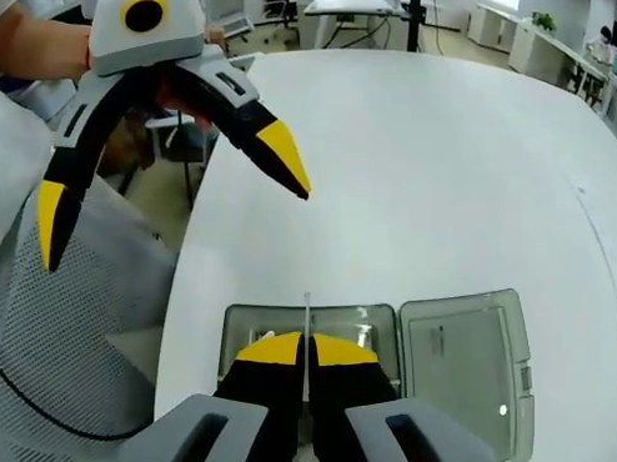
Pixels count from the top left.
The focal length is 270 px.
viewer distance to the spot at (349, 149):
0.32 m.
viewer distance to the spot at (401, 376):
0.14 m.
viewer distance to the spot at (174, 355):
0.19 m.
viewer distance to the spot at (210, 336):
0.20 m.
